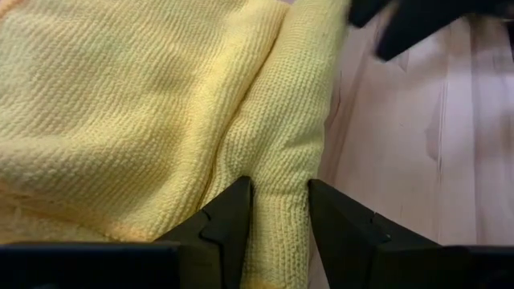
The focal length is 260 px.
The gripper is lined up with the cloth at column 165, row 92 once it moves 52 millimetres left and 39 millimetres up.
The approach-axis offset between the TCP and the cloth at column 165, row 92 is 19 millimetres.
